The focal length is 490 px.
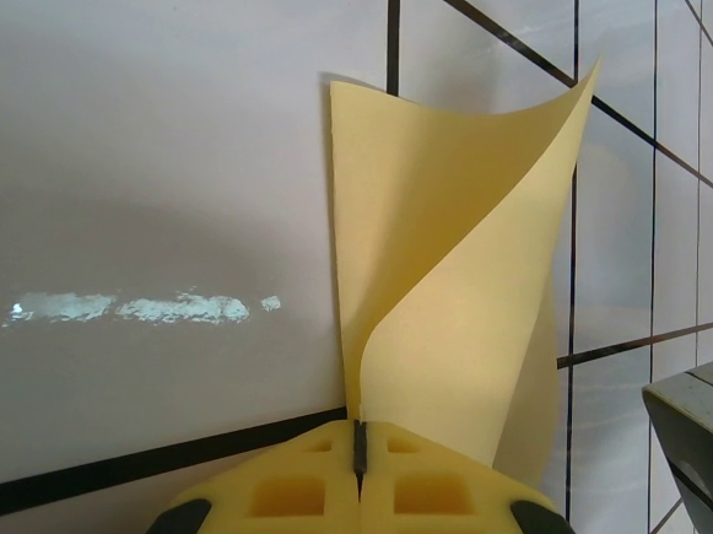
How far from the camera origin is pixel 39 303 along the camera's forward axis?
61mm

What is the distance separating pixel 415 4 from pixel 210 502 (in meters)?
0.110

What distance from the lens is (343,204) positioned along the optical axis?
0.316 ft

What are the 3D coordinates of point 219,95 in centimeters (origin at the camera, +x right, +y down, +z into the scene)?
(-2.2, -2.8, 7.8)

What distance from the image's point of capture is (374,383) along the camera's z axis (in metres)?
0.101

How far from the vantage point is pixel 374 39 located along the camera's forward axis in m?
0.104

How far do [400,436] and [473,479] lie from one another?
16 millimetres

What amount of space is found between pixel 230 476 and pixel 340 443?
0.018 m

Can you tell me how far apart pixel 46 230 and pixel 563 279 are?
157 millimetres

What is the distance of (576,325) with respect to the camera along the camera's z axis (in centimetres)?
17.9

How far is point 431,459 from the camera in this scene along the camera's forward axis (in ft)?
0.239

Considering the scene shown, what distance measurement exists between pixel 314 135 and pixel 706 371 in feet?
0.316

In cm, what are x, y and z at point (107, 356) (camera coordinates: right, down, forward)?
(-3.5, 1.2, 6.7)

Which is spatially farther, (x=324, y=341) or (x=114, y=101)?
(x=324, y=341)

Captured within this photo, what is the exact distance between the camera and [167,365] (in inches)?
2.86

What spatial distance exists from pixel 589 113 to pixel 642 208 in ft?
0.239

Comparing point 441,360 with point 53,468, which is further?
point 441,360

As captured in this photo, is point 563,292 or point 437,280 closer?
point 437,280

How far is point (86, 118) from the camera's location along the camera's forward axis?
6.5 cm

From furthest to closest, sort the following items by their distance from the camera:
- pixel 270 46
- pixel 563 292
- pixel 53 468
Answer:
pixel 563 292 → pixel 270 46 → pixel 53 468

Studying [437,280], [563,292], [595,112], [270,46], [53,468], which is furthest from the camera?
[595,112]

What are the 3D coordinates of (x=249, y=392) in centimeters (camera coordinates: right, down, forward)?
(-1.8, 2.1, 8.3)

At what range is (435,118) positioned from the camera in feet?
0.362
